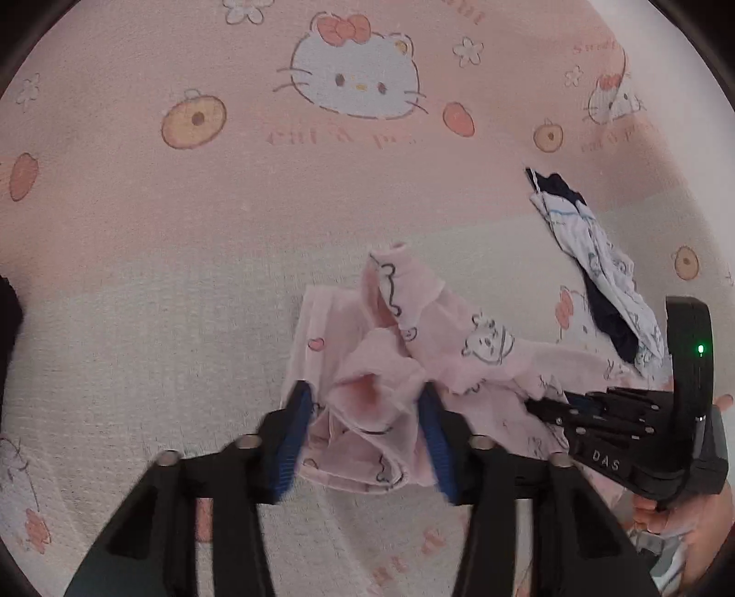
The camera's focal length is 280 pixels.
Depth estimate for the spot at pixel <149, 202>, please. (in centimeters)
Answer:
about 17.4 centimeters
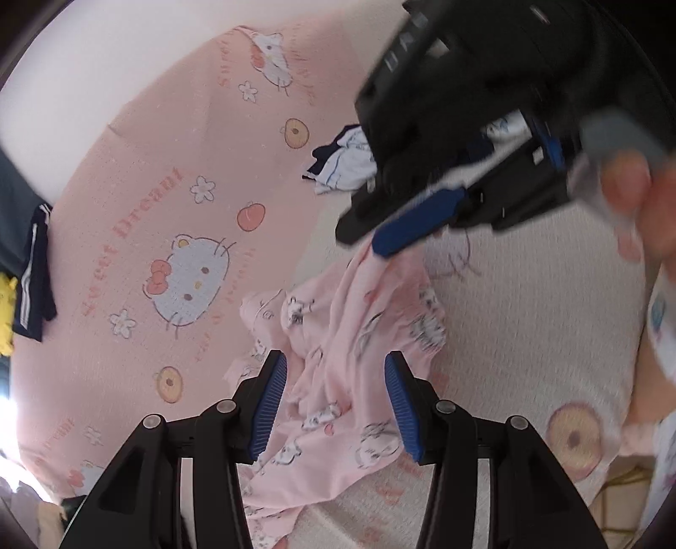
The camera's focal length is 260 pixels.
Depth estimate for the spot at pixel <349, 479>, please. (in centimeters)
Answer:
about 15.0 centimeters
